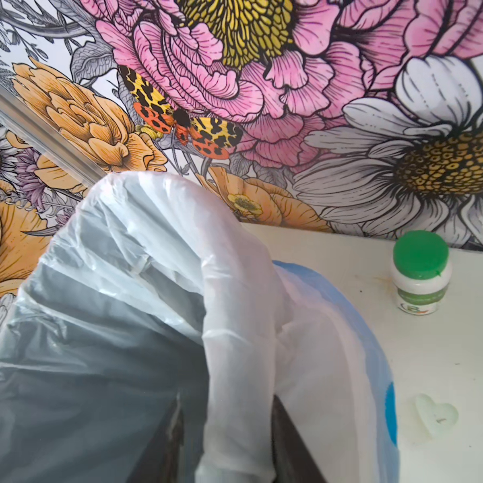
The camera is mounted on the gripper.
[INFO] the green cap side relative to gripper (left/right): right
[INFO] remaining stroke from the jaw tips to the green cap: 6.2 inches
